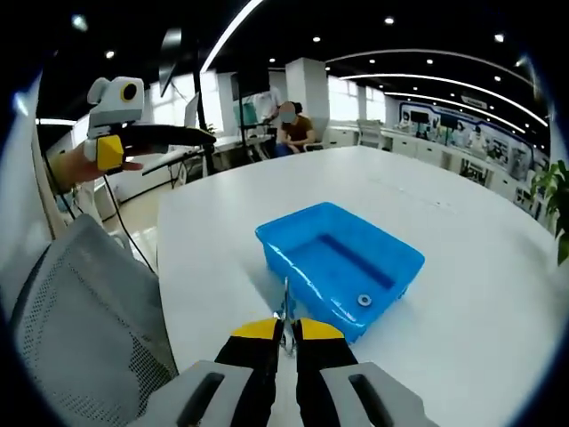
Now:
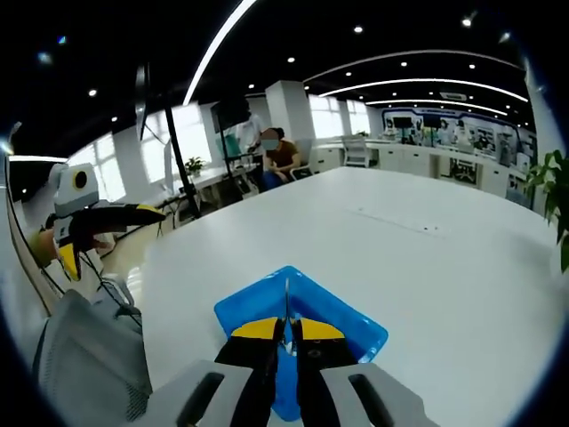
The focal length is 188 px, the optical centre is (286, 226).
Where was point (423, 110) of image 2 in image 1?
[441, 110]
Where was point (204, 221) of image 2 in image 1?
[222, 176]
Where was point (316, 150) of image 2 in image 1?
[330, 131]
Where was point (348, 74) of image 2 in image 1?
[372, 61]
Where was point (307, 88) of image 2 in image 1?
[328, 69]
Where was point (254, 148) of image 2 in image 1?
[270, 119]
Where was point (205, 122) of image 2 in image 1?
[222, 91]
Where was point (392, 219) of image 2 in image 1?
[408, 191]
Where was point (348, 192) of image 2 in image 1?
[366, 165]
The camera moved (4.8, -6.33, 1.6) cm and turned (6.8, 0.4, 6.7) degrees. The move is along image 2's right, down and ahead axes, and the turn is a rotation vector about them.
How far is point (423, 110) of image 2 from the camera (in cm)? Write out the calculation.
Same point in image 1: (441, 110)
Lens distortion: too large to triangulate
Estimated depth ≈ 383.6 cm
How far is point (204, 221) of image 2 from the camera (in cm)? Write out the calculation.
Same point in image 1: (222, 176)
Lens distortion: too large to triangulate
Estimated depth ≈ 64.7 cm
